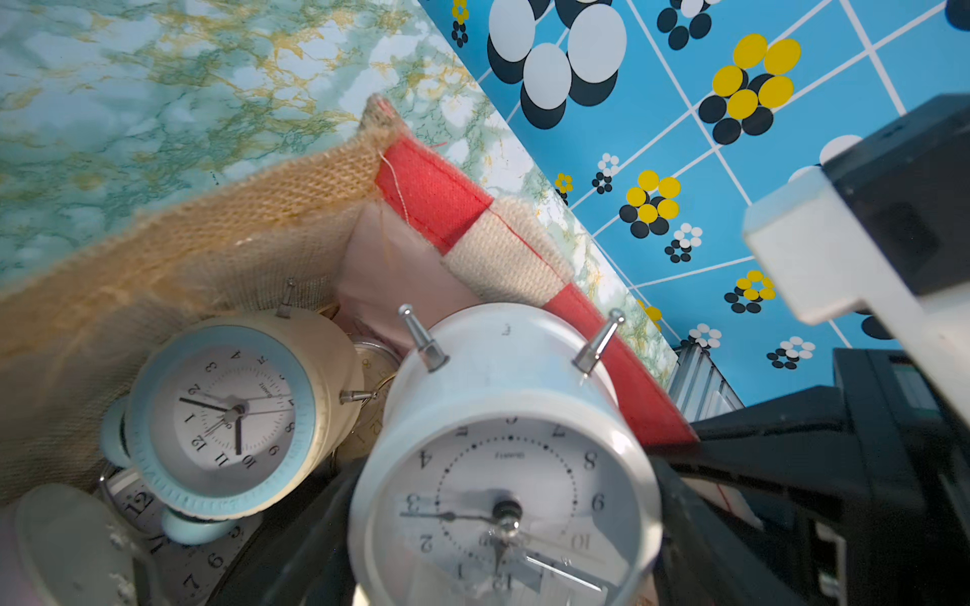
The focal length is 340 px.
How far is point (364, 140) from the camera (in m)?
0.101
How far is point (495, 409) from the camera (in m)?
0.079
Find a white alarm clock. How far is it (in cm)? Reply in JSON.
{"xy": [506, 503], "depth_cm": 9.4}
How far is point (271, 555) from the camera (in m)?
0.063
